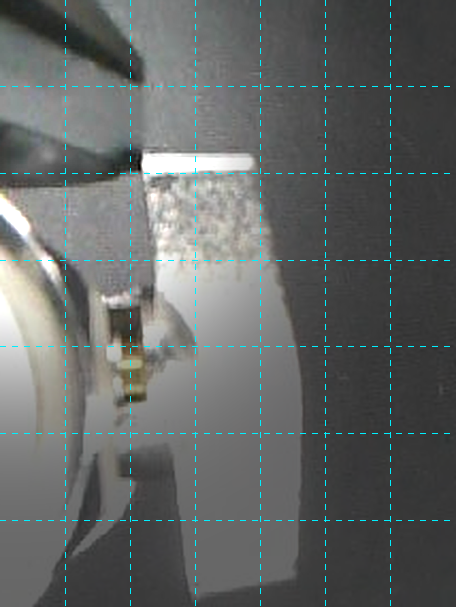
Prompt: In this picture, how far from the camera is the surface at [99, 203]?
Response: Maybe 0.522m.

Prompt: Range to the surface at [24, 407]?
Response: Roughly 0.092m from the viewpoint.

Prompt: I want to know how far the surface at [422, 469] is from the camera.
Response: 0.629m or so.

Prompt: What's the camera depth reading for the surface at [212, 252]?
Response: The surface at [212, 252] sits about 0.130m away.

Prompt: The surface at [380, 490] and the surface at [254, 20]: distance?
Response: My estimate is 0.272m.

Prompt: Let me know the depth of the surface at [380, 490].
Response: That's 0.610m.

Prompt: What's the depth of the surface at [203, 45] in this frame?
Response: About 0.562m from the camera.

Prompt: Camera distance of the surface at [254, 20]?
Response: About 0.579m.

